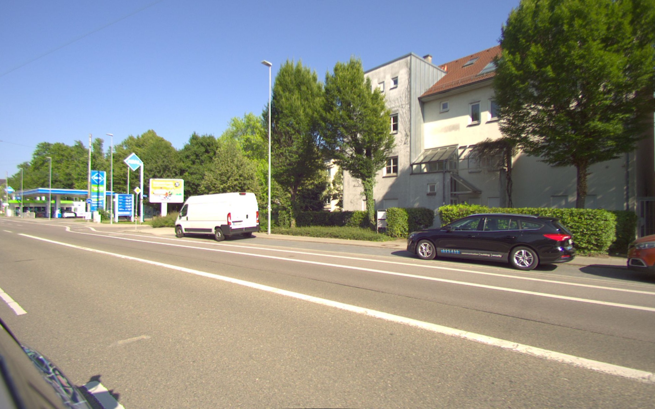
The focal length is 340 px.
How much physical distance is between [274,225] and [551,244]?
18333 mm

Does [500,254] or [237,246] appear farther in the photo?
[237,246]

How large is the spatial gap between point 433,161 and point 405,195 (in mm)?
2752

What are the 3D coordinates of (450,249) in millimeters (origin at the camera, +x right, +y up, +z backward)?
(3777, -1324, -10011)

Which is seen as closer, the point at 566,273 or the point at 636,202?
the point at 566,273

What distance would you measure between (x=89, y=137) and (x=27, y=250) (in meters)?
36.7

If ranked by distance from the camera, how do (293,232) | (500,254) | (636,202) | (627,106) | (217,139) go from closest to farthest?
(500,254)
(627,106)
(636,202)
(293,232)
(217,139)

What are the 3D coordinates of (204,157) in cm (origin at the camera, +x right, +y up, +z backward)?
(-1540, 578, -4457)

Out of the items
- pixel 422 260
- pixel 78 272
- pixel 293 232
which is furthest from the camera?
pixel 293 232

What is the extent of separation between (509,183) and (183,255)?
53.4ft

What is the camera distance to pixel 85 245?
15.0 metres

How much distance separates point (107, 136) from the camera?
39169 millimetres

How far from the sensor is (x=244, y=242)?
17.3 m

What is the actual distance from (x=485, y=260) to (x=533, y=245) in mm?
1299

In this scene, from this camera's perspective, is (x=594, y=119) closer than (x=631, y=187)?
Yes

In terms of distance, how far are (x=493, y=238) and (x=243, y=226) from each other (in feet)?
40.7

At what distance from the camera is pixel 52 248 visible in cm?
1340

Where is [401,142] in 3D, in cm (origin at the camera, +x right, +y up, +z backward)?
(516, 384, -2213)

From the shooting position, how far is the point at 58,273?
7.97 m

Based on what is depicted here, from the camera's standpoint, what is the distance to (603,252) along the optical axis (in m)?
10.9

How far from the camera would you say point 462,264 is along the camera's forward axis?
9.73 metres

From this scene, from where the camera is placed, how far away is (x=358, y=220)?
21555 mm

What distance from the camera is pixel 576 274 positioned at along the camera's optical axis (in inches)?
330
